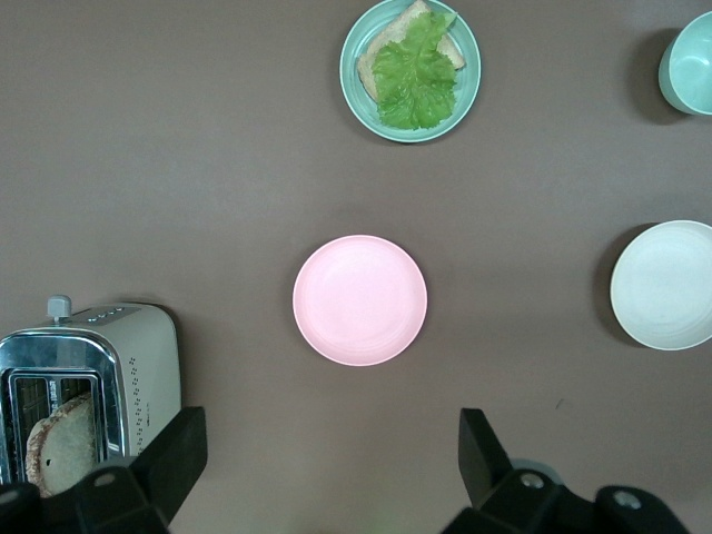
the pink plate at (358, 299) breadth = 20.1 cm.
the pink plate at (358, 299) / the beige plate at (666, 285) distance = 47.2 cm.
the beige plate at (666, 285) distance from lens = 65.4 cm.
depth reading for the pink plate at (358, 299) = 65.9 cm.
